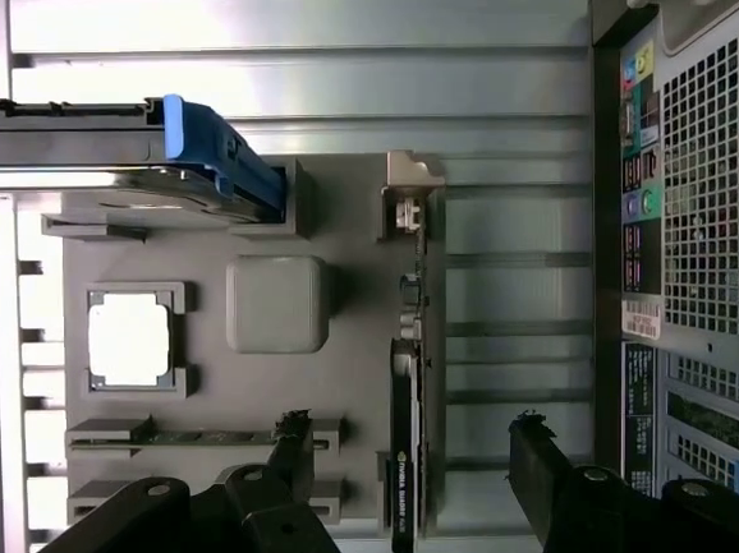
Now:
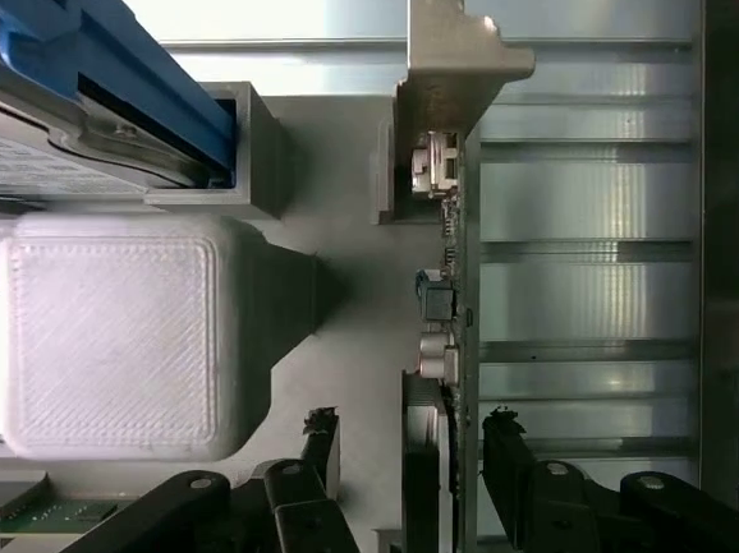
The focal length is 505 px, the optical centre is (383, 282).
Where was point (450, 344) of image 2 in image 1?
[417, 316]
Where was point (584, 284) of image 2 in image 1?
[519, 282]
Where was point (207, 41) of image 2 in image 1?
[258, 116]
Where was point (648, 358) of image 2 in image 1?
[562, 333]
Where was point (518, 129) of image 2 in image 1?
[472, 176]
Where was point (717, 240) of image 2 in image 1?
[604, 252]
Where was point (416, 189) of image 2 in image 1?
[398, 225]
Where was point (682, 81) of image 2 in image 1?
[584, 142]
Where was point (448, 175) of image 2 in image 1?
[414, 221]
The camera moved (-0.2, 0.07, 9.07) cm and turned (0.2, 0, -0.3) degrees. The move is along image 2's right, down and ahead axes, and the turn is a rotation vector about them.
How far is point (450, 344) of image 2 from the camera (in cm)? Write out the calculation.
In image 1: (417, 316)
Lens distortion: small
Without the rotation = (417, 316) rotated by (-0.2, 0, 0.3) degrees = (417, 318)
Parallax in x = 417 - 450 = -33 px
Pixels from centre = 417 - 383 = 34 px
Depth = (focal length × move right - pixels from centre × move ahead) / parallax = (505 × (-0.2) - 34 × 9.07) / (-33) = (-101 - 308.38) / (-33) = -409.38 / (-33) = 12.4 cm
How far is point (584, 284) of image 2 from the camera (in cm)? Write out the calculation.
In image 1: (519, 282)
Lens distortion: small
Without the rotation = (519, 282) rotated by (-0.2, 0, 0.3) degrees = (519, 284)
Parallax in x = 519 - 584 = -65 px
Pixels from centre = 519 - 383 = 136 px
Depth = (focal length × move right - pixels from centre × move ahead) / parallax = (505 × (-0.2) - 136 × 9.07) / (-65) = (-101 - 1233.52) / (-65) = -1334.52 / (-65) = 20.5 cm
